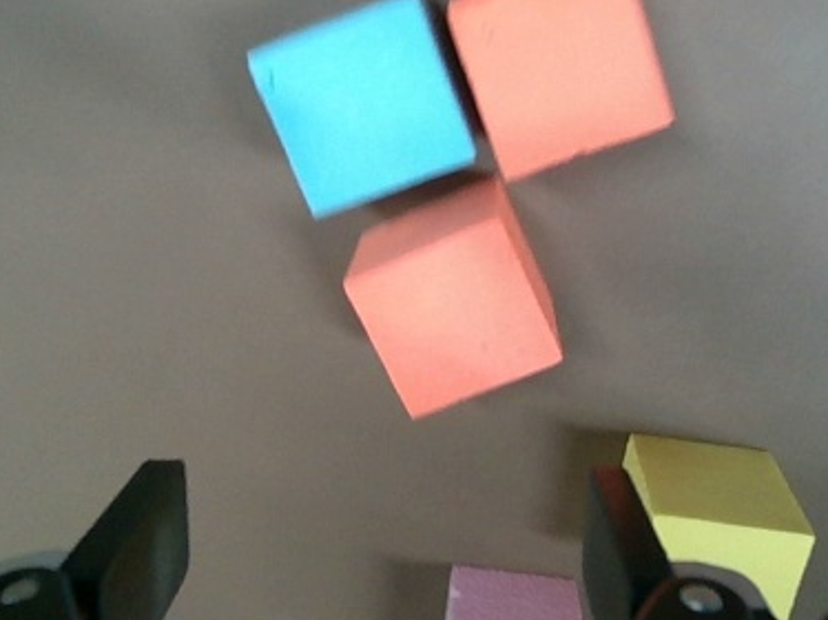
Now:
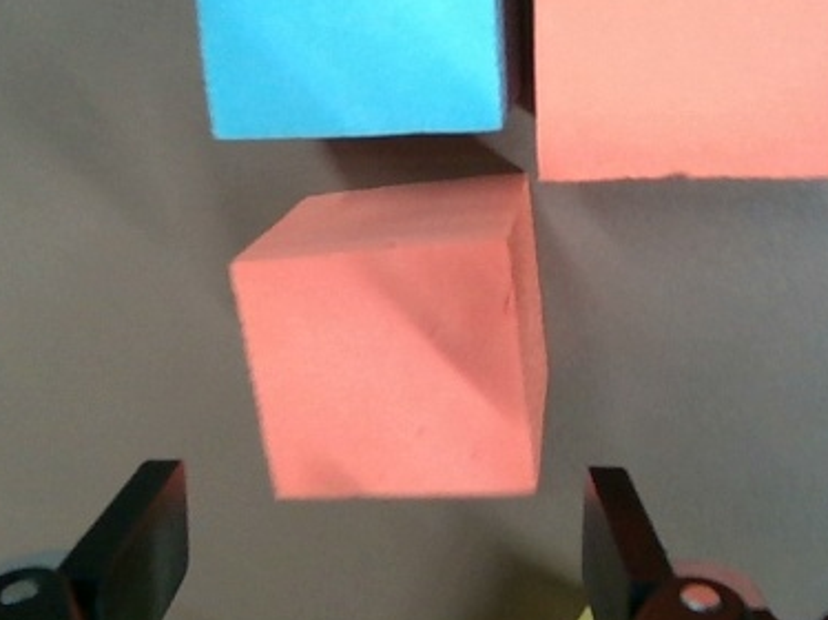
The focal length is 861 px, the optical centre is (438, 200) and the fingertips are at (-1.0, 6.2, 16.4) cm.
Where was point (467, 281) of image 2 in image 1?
[483, 253]
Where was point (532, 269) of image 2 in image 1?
[519, 234]
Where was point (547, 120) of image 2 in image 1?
[499, 144]
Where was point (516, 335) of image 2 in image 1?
[523, 275]
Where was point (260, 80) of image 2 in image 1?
[331, 176]
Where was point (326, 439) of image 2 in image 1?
[429, 371]
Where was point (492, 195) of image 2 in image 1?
[481, 197]
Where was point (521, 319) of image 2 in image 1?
[523, 265]
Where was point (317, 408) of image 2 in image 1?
[418, 355]
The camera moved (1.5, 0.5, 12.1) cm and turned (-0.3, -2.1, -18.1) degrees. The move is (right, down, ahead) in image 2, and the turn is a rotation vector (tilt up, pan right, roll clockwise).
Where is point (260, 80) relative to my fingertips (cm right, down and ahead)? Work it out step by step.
Match in image 1: (331, 176)
Lens distortion: small
Corrected for the turn = (331, 176) rotated by (0.3, 2.1, 18.1) degrees = (376, 145)
Disparity in x = 376 − 260 = 116 px
Pixels from centre = 376 − 438 = -62 px
Depth = (focal length × move right − pixels from centre × move ahead) ÷ disparity = (861 × 1.5 − (-62) × 12.1) ÷ 116 = (1291.5 − (-750.2)) ÷ 116 = 2041.7 ÷ 116 = 17.6 cm
Right of the camera = (x − centre x) × depth ÷ focal length = (260 − 438) × 17.6 ÷ 861 = -3.6 cm
Down from the camera = (y − centre y) × depth ÷ focal length = (80 − 200) × 17.6 ÷ 861 = -2.5 cm
From the fingertips = (right, down, depth) − fingertips = (-3.6, -2.5, 17.6) − (-1.0, 6.2, 16.4) = (-2.6, -8.7, 1.2) cm
Between the fingers? no
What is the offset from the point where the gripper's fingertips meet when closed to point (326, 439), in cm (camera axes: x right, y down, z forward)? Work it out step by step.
Match in image 1: (429, 371)
Lens distortion: small
Corrected for the turn = (429, 371) rotated by (0.3, 2.1, 18.1) degrees = (408, 360)
Disparity in x = 408 − 326 = 82 px
Pixels from centre = 408 − 438 = -30 px
Depth = (focal length × move right − pixels from centre × move ahead) ÷ disparity = (861 × 1.5 − (-30) × 12.1) ÷ 82 = (1291.5 − (-363)) ÷ 82 = 1654.5 ÷ 82 = 20.2 cm
Right of the camera = (x − centre x) × depth ÷ focal length = (326 − 438) × 20.2 ÷ 861 = -2.6 cm
Down from the camera = (y − centre y) × depth ÷ focal length = (439 − 200) × 20.2 ÷ 861 = 5.6 cm
From the fingertips = (right, down, depth) − fingertips = (-2.6, 5.6, 20.2) − (-1.0, 6.2, 16.4) = (-1.6, -0.6, 3.8) cm
Between the fingers? no
